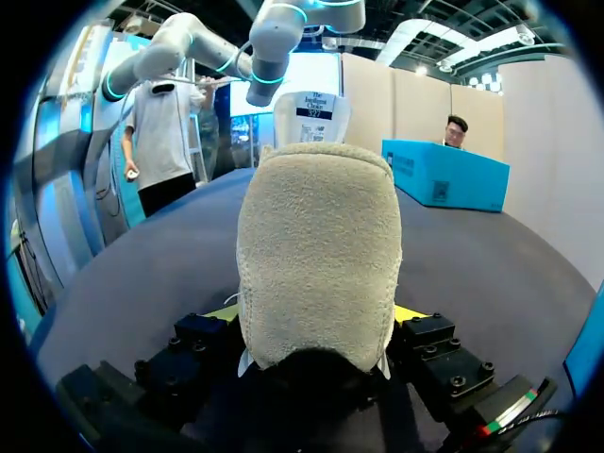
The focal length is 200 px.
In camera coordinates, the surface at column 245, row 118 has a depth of 1857 millimeters.
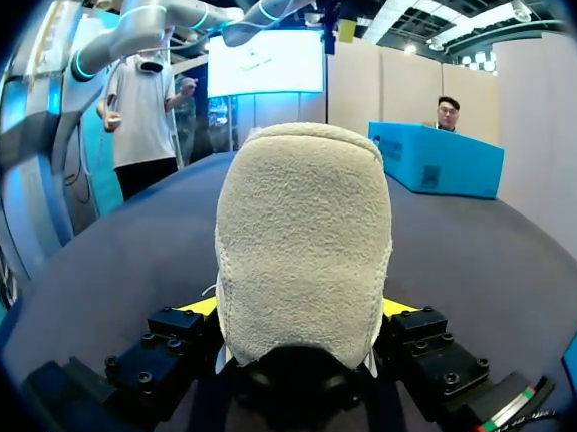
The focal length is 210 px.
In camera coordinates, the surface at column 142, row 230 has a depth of 262 millimeters.
